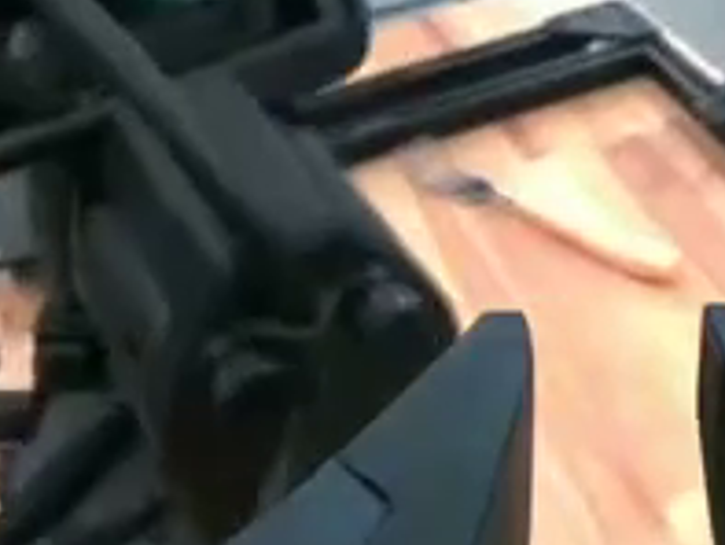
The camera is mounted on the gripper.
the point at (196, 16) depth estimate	0.25 m.
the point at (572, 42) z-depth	0.79 m.
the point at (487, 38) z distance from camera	0.84 m.
